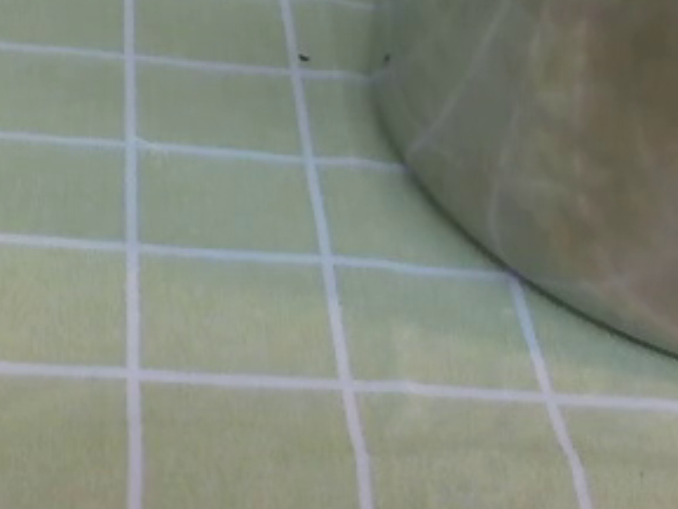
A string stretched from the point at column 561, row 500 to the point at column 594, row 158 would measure 3.0 inches.
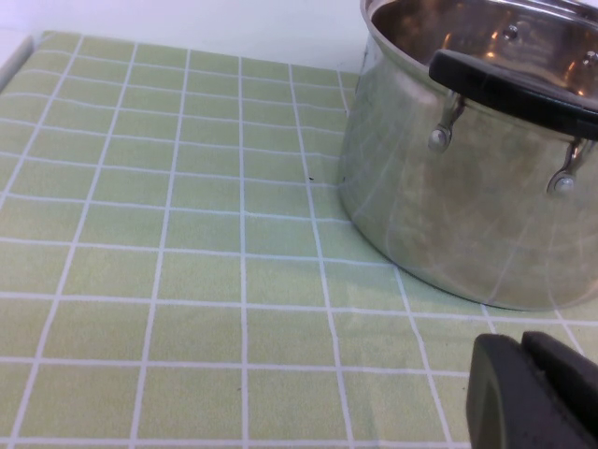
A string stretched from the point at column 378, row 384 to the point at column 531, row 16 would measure 12.6 inches.
